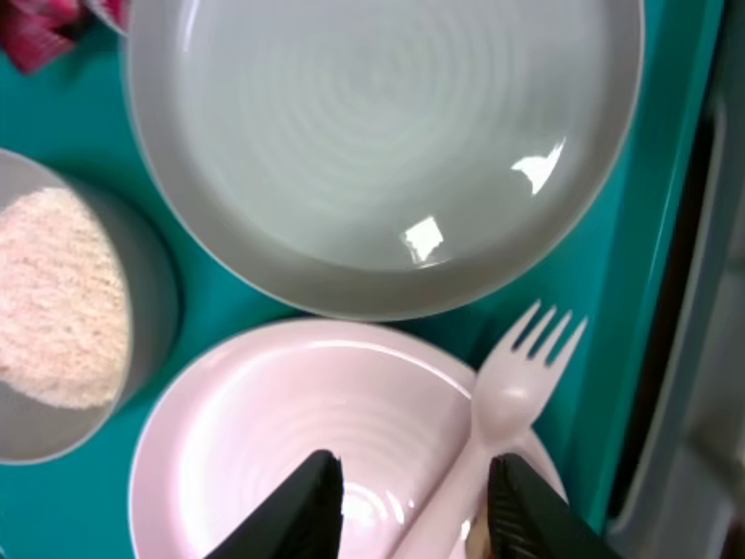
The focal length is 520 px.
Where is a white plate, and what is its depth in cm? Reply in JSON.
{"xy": [341, 387], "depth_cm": 22.1}
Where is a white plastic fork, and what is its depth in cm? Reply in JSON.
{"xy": [517, 380], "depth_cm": 18.6}
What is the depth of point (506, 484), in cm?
8.2
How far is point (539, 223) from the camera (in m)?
0.196
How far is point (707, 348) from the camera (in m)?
0.147
